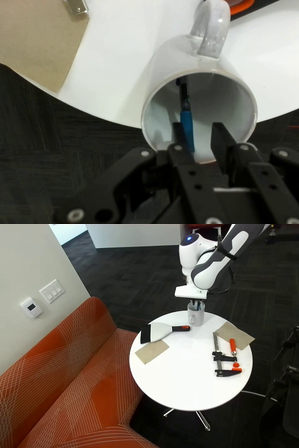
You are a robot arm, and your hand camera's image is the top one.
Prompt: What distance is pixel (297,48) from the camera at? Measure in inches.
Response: 10.8 inches

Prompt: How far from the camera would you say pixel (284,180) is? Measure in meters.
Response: 0.116 meters

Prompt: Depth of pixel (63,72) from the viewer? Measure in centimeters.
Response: 28.7 centimeters

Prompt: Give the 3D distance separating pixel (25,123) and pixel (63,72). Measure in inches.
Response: 42.9 inches

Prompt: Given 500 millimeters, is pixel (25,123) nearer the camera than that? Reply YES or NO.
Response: NO

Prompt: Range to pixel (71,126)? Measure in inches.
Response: 48.2 inches

